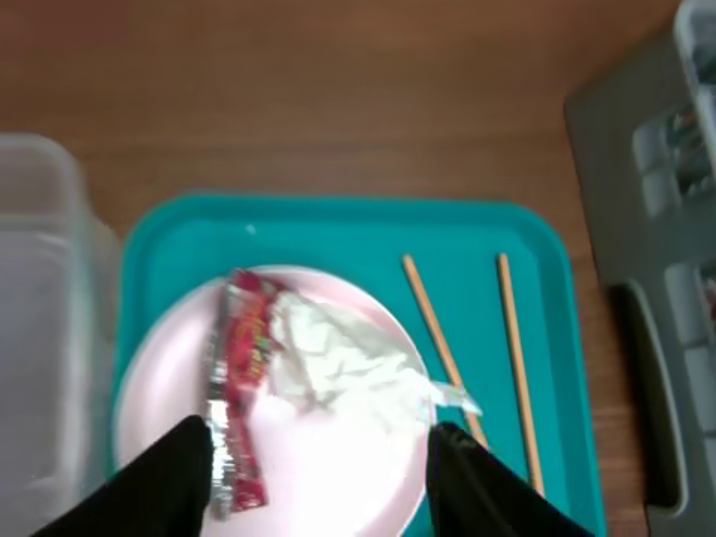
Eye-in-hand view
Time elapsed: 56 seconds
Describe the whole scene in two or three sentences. A teal tray sits on a brown wooden surface, holding a pale pink plate with a crumpled white tissue and a red and silver wrapper, plus two thin wooden sticks. A clear plastic container is on the left and a grey crate is on the right. Two dark gripper fingers reach in from the bottom edge.
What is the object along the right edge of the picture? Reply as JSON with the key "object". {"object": "grey plastic crate"}
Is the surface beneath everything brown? Yes, it is brown.
Please say if the wrapper at <234, 372> is on the left or right of the tool. left
Is the tissue at <343, 358> to your left, gripper-wise? no
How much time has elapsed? 56 seconds have elapsed.
